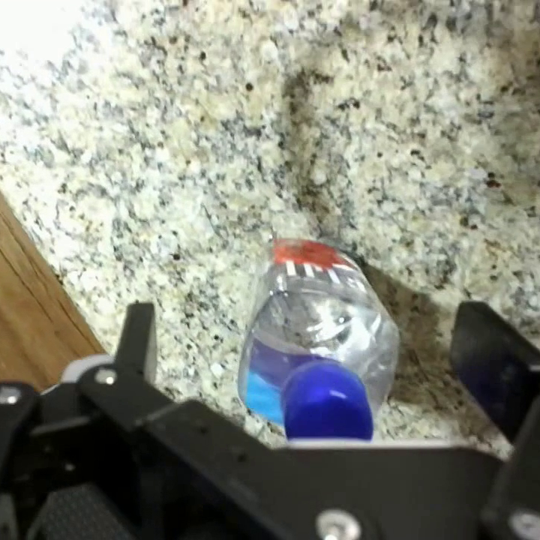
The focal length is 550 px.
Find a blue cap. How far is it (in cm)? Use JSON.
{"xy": [326, 407], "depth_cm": 18.1}
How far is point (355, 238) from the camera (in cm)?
34.5
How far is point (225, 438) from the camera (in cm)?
8.9
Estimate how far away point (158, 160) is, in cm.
34.8
